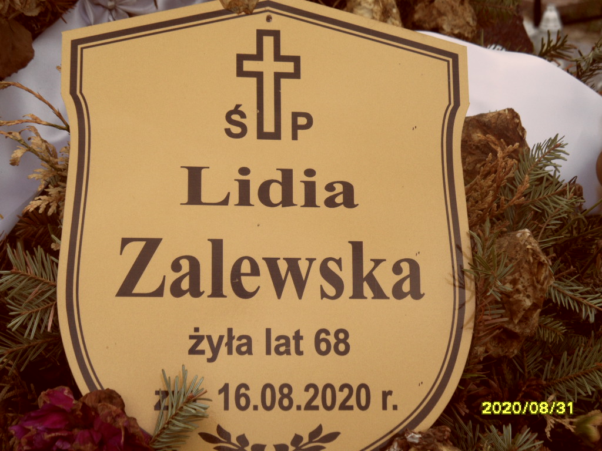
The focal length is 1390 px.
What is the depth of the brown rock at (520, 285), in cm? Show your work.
Opposite edges: (526, 228), (513, 356)
True span: about 7.1 cm
Apparent span = sqrt((526 - 513)^2 + (356 - 228)^2) = 129 px
Depth = focal length * true span / apparent span = 1390 * 7.1 / 129 = 76.5 cm
